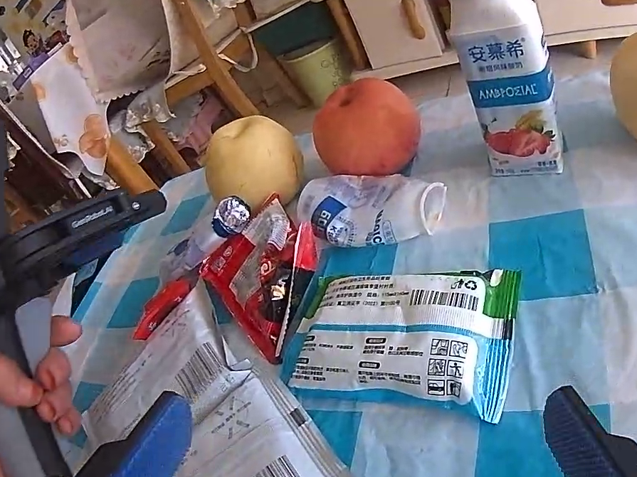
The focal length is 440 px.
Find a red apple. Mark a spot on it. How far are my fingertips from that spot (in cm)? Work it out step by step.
Where the fingertips would meet: pixel (375, 393), depth: about 12.9 cm
Red apple: pixel (366, 130), depth: about 28.2 cm
Ahead = object depth - fingertip depth = 28.2 - 12.9 = 15.3 cm
Right of the fingertips: about -0.5 cm
Down from the fingertips: about -13.1 cm
Total distance = sqrt(ahead^2 + right^2 + down^2) = sqrt(15.3^2 + (-0.5)^2 + (-13.1)^2) = 20.1 cm
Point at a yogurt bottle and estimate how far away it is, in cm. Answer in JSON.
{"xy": [497, 28], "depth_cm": 19.2}
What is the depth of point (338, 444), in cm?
19.5
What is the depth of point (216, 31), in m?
1.22
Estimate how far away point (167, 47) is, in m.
1.20
